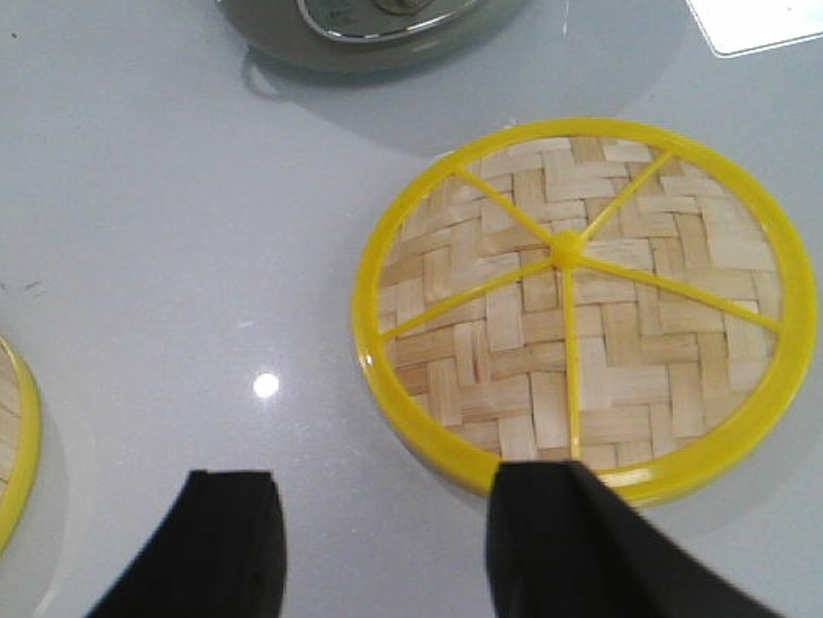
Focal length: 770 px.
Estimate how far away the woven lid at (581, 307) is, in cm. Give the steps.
Actual size ≈ 21.5 cm
Opposite edges: (357, 292), (815, 324)
Size in pixels = √((815 − 357)² + (324 − 292)²) = 459 px
Depth = focal length × actual size / size in pixels = 770 × 21.5 / 459 = 36.1 cm
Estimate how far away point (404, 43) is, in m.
0.470
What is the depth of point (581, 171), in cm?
40.7
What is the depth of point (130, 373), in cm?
43.6
